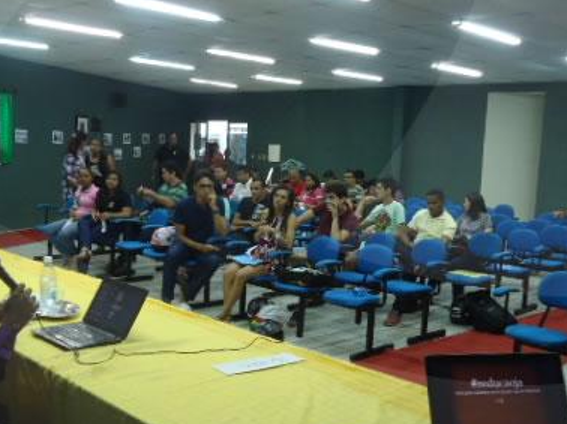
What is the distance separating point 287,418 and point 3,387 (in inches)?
47.1

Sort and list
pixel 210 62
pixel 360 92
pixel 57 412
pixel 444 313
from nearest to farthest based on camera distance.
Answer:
pixel 57 412 < pixel 444 313 < pixel 210 62 < pixel 360 92

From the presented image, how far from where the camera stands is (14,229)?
1088cm

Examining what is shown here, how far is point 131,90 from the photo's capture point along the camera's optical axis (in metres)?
13.7

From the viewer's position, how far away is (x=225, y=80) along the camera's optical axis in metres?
13.2

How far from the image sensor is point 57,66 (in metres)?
11.6

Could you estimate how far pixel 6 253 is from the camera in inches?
161

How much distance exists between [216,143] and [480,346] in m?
11.5

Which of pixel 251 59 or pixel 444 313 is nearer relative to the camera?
pixel 444 313

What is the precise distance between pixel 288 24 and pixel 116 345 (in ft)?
17.8

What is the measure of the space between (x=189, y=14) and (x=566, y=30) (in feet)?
13.4

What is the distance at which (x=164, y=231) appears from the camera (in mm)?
6433

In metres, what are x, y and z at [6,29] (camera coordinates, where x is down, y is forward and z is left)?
(-2.45, 8.07, 3.70)

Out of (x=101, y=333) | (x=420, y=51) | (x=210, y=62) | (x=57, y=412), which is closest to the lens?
(x=57, y=412)

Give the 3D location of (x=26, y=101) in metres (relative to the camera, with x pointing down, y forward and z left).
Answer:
(-2.02, 11.03, 4.69)

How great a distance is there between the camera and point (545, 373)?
1.55 m

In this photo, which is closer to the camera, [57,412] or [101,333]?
[57,412]

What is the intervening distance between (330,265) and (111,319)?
3.07 metres

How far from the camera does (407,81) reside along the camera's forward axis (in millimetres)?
12317

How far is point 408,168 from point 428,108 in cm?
132

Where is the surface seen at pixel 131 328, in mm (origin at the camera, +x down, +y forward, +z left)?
(471, 2470, 614)

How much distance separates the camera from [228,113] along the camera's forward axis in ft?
52.1

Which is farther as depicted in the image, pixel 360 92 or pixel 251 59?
pixel 360 92
